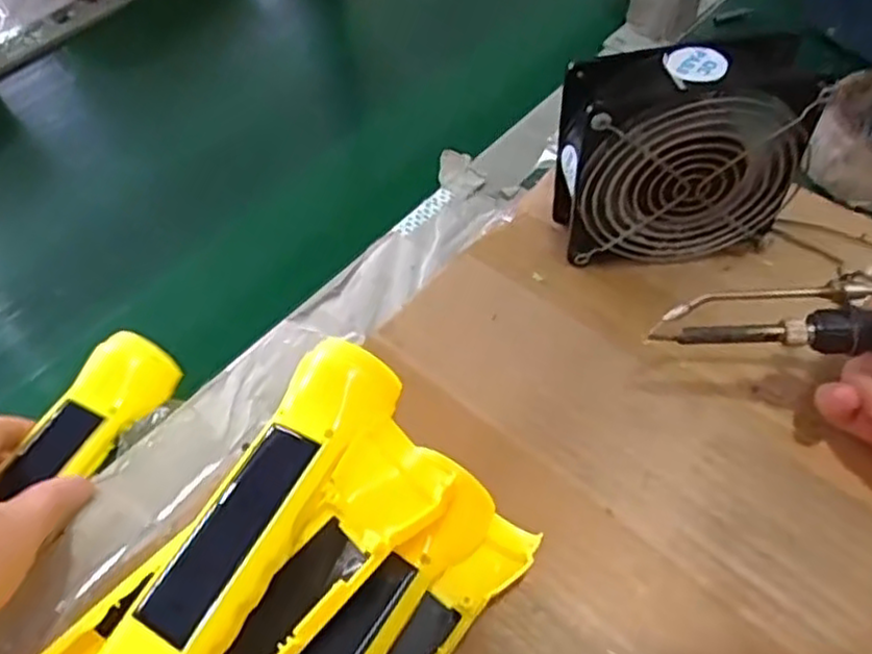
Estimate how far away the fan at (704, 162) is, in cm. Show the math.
Opposite edges: (557, 131), (812, 131)
Real size ≈ 13.9 cm
Apparent size = 812 − 557 = 255 px
Focal length ≈ 730 px
Depth = focal length × real size / apparent size = 730 × 13.9 / 255 = 39.8 cm
